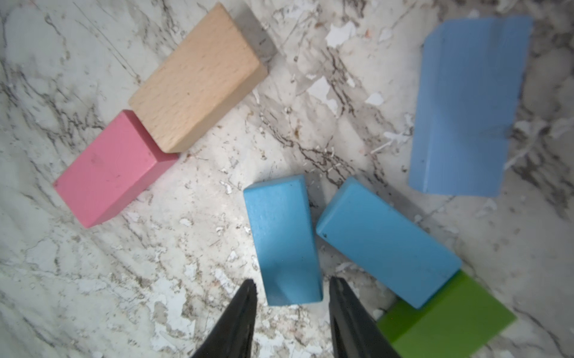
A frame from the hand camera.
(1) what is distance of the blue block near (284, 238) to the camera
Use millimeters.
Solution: Roughly 94 mm from the viewpoint.
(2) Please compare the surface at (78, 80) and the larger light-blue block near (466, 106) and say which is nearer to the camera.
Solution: The larger light-blue block near (466, 106) is closest.
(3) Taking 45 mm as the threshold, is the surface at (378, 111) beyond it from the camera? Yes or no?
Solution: Yes.
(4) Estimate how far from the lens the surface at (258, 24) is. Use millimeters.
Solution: I'd say 94 mm.
